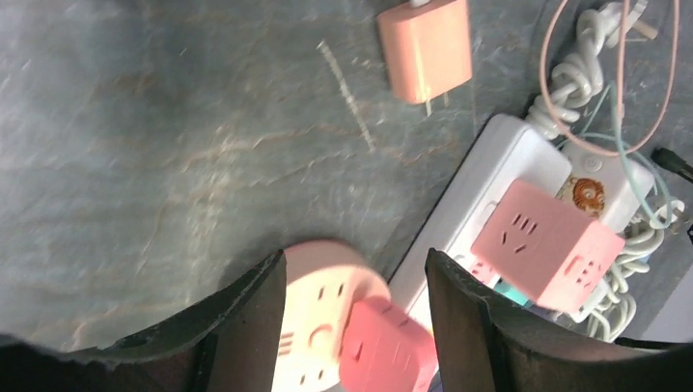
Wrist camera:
> Let me know the depth of the surface at (403, 252). A rough figure will do. Don't use digits.
two hundred ninety-six millimetres
> please estimate depth for the surface at (59, 175)
A rough figure will do. Don't use digits.
one hundred seventy-four millimetres
> How far away does the surface at (541, 38) sit from the point where this was shot? A rough figure will do. Don't use digits.
two hundred seventy-two millimetres
